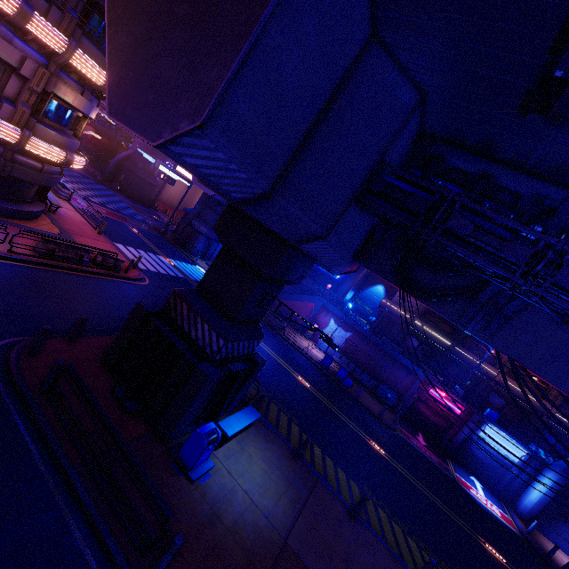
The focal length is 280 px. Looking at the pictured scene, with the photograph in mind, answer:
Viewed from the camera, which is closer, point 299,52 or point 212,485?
point 299,52

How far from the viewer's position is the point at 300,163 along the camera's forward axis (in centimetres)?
745

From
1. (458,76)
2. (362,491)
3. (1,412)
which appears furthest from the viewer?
(362,491)

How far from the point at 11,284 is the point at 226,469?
11133mm

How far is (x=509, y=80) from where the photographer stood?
19.5 feet

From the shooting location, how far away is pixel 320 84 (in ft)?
21.6

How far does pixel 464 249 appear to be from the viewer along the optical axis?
6.99 metres

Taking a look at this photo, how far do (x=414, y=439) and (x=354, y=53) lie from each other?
89.7 ft

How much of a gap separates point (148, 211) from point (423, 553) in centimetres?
4744

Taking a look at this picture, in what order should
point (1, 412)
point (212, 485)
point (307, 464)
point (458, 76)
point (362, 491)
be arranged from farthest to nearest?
point (362, 491) → point (307, 464) → point (212, 485) → point (1, 412) → point (458, 76)

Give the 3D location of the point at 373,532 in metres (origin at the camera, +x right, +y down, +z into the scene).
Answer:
(3.48, 9.63, 11.07)

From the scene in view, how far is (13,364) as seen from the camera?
8.26 meters

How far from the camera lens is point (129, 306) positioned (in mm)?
15430

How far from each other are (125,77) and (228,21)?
2.45 meters

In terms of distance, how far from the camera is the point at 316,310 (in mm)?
32688

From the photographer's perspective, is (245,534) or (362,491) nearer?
(245,534)

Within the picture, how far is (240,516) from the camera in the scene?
327 inches

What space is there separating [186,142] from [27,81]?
1441cm

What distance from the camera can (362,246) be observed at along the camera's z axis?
11.8 m

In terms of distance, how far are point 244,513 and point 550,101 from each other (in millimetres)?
11807

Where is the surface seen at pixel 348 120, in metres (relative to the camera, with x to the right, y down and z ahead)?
(1.69, -4.29, 7.44)

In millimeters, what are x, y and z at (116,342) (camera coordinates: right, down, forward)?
(-6024, 2093, 10227)

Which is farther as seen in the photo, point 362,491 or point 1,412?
point 362,491
